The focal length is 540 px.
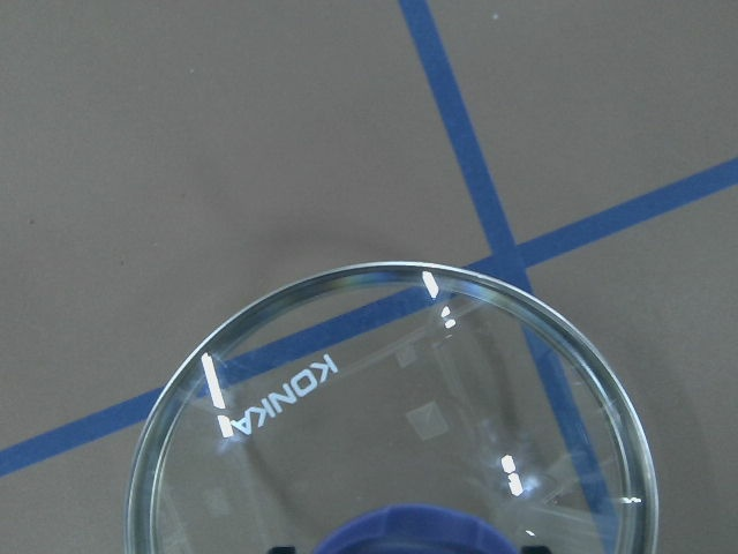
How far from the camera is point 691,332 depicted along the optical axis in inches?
8.85

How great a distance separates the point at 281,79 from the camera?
8.12 inches

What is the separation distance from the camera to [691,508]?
23.3cm

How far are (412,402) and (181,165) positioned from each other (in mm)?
130

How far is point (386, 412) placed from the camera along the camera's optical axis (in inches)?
8.47

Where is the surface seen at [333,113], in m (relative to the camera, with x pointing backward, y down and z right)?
(-0.208, -0.064, -0.014)

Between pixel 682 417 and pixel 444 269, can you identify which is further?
pixel 682 417

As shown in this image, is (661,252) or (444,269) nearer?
(444,269)

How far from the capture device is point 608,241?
0.219 meters

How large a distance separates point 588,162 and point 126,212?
7.26 inches

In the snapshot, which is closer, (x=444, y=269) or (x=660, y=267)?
(x=444, y=269)

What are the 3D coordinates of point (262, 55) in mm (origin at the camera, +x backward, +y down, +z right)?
(-205, -85, -41)

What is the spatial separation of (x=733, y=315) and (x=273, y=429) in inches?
7.76

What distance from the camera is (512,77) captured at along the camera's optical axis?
0.210m

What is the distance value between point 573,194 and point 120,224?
18.0 cm

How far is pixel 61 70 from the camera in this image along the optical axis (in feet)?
0.663

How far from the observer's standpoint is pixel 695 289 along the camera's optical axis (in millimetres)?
223

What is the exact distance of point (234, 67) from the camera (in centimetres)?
20.5

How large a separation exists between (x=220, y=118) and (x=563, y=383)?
6.78 inches

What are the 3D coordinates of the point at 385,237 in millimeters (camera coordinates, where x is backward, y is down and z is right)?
(-215, -17, 7)

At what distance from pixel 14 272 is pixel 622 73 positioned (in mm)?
253
